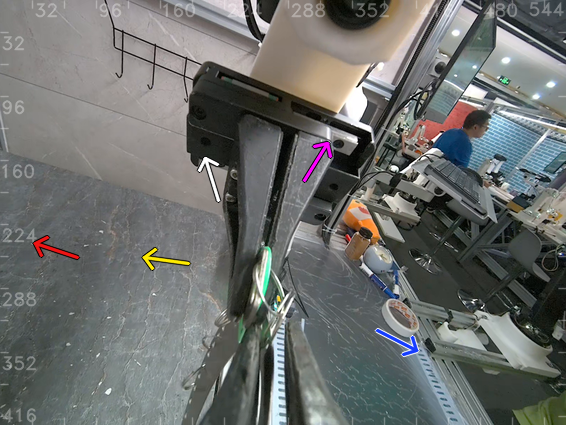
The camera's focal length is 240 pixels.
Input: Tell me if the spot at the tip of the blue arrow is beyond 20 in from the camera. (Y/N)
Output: Y
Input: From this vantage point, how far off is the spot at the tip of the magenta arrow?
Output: Around 4 in.
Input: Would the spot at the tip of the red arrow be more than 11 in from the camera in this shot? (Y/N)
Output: Y
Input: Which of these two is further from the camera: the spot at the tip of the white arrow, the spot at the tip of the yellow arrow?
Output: The spot at the tip of the yellow arrow is further away.
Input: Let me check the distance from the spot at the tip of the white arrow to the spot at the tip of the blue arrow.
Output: It's about 27 in.
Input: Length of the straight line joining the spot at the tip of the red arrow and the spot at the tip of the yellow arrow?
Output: approx 8 in
